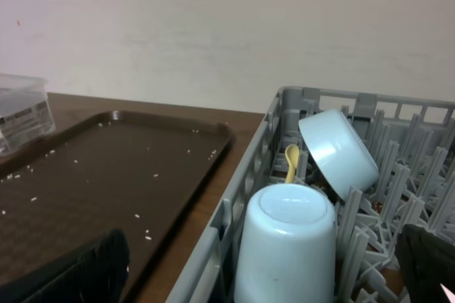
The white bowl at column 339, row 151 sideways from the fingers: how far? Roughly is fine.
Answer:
8 cm to the right
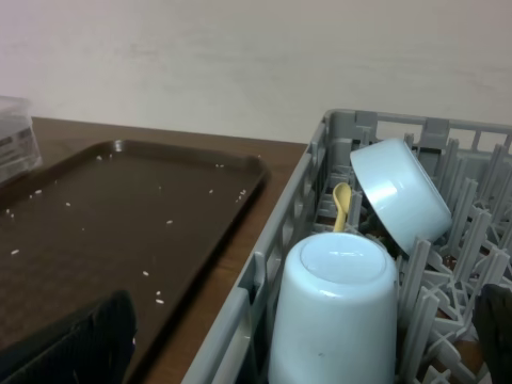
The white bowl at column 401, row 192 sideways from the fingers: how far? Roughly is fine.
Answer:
8 cm to the right
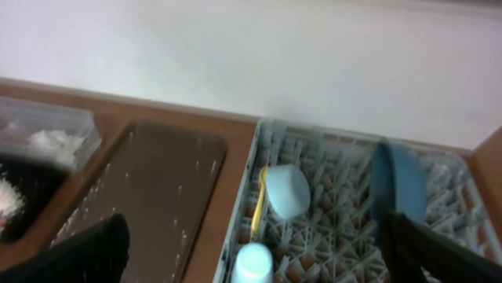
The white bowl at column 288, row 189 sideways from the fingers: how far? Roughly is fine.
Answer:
7 cm to the right
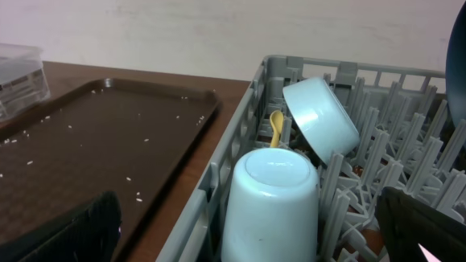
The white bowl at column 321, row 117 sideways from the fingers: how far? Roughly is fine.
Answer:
8 cm to the right
